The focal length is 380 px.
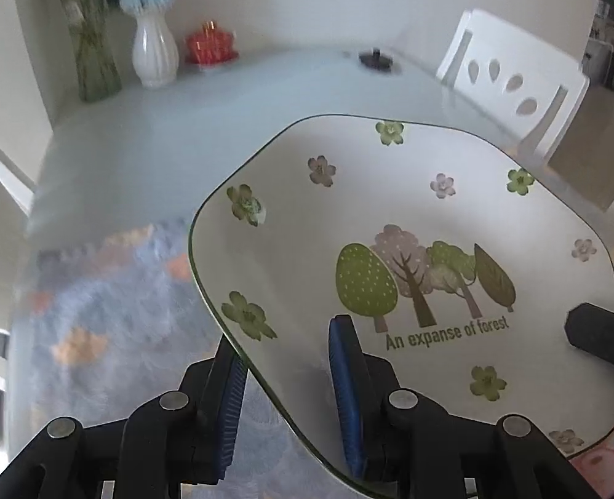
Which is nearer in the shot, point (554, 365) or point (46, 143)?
point (554, 365)

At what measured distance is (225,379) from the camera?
0.088m

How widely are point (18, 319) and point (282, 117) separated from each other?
0.466m

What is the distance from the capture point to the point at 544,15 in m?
0.948

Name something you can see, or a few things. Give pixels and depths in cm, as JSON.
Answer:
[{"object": "white ribbed vase", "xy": [155, 56], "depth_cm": 58.7}, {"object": "tablecloth", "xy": [119, 348], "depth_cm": 29.1}, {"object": "red dish", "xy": [213, 45], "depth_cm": 63.9}, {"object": "plate", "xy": [419, 263], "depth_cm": 16.9}]

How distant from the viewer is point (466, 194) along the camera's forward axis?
0.609 ft

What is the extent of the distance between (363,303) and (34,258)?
38.4cm

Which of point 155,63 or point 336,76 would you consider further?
point 336,76

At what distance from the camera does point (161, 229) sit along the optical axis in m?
0.390

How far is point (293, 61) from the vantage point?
2.448 ft

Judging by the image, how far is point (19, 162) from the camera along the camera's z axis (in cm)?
51.3

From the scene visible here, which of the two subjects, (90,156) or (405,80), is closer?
(90,156)

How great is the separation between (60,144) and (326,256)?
56.2 centimetres

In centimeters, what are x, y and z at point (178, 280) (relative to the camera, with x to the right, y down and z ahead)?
(-12.1, 3.0, 34.6)

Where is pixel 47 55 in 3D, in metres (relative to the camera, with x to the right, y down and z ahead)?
(-0.443, -0.332, 0.475)

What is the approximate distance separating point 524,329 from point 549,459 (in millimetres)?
111

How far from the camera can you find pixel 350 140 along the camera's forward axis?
0.182 metres

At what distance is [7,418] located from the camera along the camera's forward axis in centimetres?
22.9
